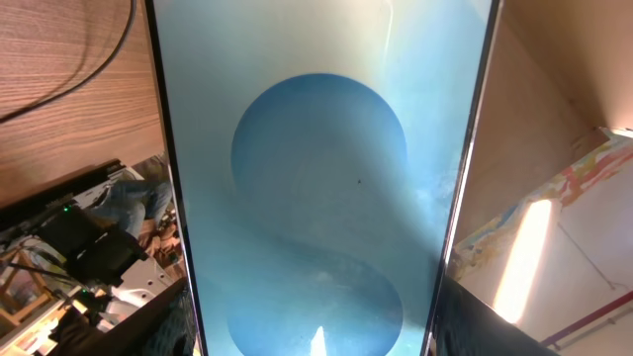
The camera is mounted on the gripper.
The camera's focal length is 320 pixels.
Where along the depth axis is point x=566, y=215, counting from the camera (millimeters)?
2314 mm.
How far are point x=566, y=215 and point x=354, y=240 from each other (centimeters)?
288.2 cm.
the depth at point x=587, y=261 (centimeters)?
212.9 cm.
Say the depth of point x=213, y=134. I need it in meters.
0.073 m.
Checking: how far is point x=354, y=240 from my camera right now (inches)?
3.2 in.
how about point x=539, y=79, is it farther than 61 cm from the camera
Yep.
